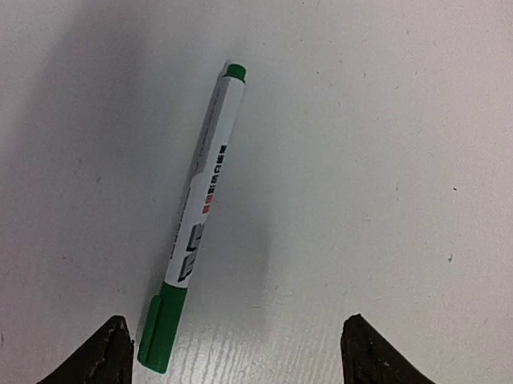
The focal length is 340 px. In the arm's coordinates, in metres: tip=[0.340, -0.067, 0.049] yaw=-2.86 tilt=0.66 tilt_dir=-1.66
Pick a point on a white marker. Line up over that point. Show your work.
White marker: pixel (197, 211)
Spot straight below the gripper: (210, 295)
Offset right in the picture: about -0.006 m
Offset up in the picture: about 0.037 m
Picture right, in the arm's axes = (cos(yaw), sin(yaw)) = (cos(-2.86), sin(-2.86)) = (-0.961, -0.278)
Picture up, in the arm's axes = (-sin(yaw), cos(yaw)) = (0.278, -0.961)
Move = offset right * picture right + offset up * picture up = -0.006 * (-0.961, -0.278) + 0.037 * (0.278, -0.961) = (0.016, -0.034) m
New position = tip + move = (0.340, -0.067) + (0.016, -0.034) = (0.356, -0.101) m
Length of the move = sqrt(0.016^2 + (-0.034)^2) = 0.038 m
Lined up to begin with (within 0.02 m)? 0.038 >= 0.02, so no
